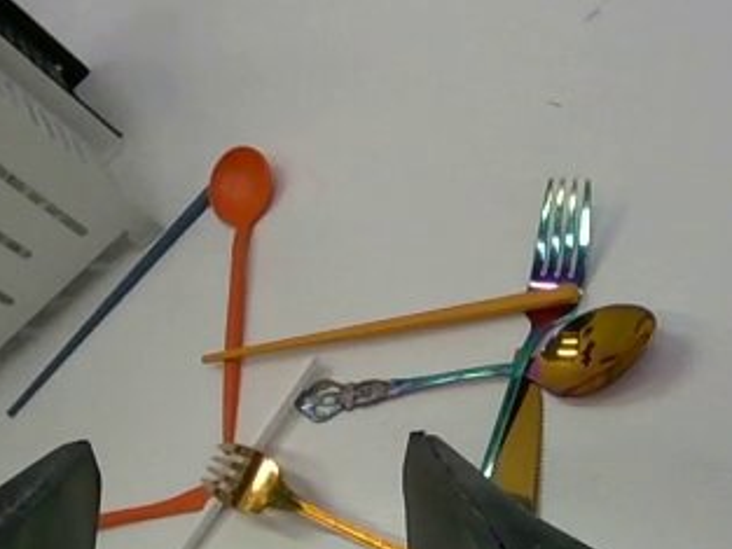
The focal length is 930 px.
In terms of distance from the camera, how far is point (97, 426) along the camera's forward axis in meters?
0.485

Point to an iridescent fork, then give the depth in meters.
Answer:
(560,227), 0.390 meters

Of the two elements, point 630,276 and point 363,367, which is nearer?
point 630,276

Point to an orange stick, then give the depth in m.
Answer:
(384,325), 0.410 m

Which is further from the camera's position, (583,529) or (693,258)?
(693,258)

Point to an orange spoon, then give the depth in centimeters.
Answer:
(242,188), 49.2 centimeters

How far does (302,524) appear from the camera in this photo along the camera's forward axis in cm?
38.7

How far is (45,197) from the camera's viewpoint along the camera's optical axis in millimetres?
491

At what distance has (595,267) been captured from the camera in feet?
1.246

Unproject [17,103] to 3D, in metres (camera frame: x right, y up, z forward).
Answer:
(-0.177, 0.087, 0.462)

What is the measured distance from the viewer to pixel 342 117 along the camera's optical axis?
508mm

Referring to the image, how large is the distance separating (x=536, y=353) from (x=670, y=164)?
0.319 feet

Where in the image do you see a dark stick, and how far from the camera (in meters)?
[104,309], 0.526 meters

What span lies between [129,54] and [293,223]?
260mm

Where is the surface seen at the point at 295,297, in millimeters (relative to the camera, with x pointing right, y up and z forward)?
(-35, -12, 457)

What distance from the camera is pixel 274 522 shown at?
1.297 ft

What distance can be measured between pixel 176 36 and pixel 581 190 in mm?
355

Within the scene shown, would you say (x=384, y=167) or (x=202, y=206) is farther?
(x=202, y=206)

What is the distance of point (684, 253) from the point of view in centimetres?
36.3

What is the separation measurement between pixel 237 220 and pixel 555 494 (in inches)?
9.22

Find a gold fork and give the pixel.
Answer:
[244, 473]

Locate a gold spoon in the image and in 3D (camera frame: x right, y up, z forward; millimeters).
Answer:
(595,349), at (82, -27, 339)

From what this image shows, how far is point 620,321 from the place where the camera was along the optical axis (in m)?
0.337
